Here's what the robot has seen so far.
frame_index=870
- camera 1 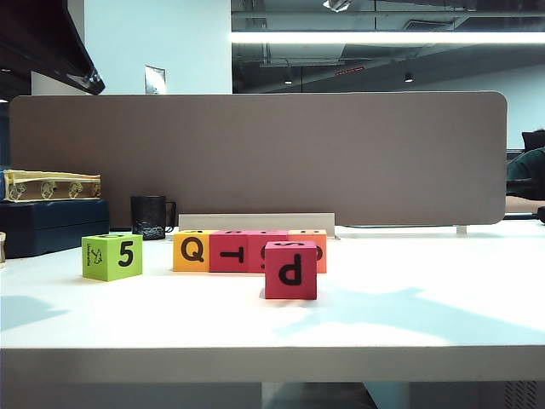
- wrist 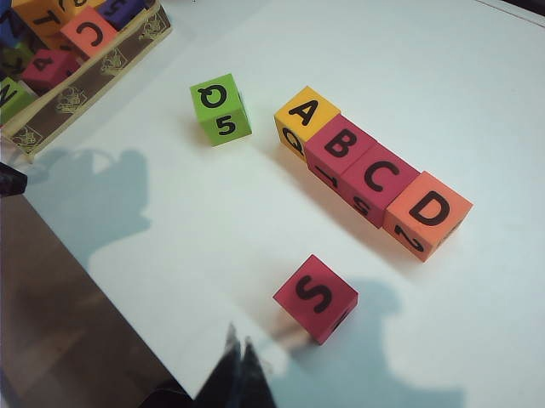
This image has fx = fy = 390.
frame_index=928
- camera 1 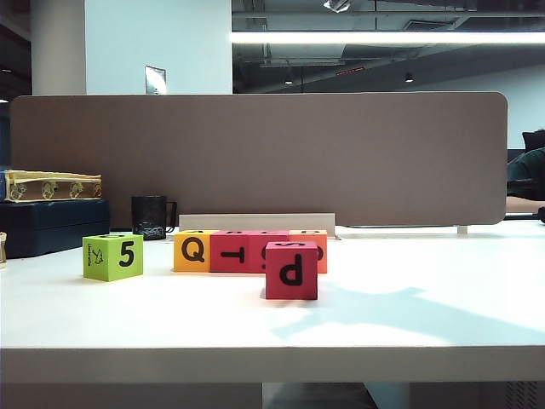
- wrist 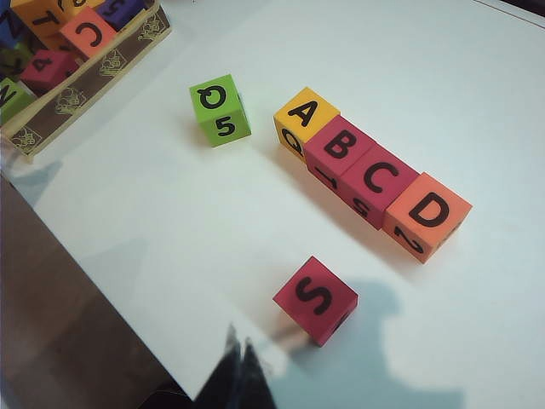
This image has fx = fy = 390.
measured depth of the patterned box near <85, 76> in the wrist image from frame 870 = 49.2 cm
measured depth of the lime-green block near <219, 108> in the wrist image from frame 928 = 41.7 cm
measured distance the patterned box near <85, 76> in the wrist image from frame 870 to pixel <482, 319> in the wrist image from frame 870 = 51.9 cm
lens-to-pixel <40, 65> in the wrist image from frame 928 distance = 49.3 cm
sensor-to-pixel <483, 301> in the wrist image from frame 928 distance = 34.3 cm
